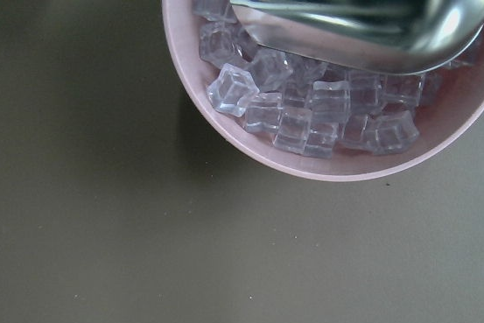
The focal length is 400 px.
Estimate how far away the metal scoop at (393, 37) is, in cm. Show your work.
Real size ≈ 12.8 cm
Edges: (252, 37), (474, 37)
Apparent size = 474 - 252 = 222 px
Distance = focal length * real size / apparent size = 400 * 12.8 / 222 = 23.1 cm
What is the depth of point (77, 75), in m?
0.327
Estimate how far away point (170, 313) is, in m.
0.341
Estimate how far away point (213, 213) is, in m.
0.334
